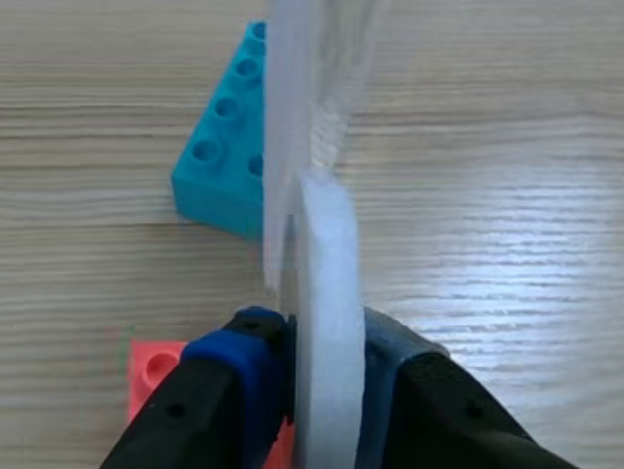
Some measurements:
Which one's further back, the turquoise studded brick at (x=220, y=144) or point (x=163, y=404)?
the turquoise studded brick at (x=220, y=144)
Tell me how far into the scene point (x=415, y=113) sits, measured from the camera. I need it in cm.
23.5 cm
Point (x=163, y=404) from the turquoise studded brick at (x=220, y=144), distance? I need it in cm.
11.2 cm
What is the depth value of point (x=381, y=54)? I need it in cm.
24.8 cm
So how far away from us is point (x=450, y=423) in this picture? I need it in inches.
3.4 in
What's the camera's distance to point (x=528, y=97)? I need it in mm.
242 mm
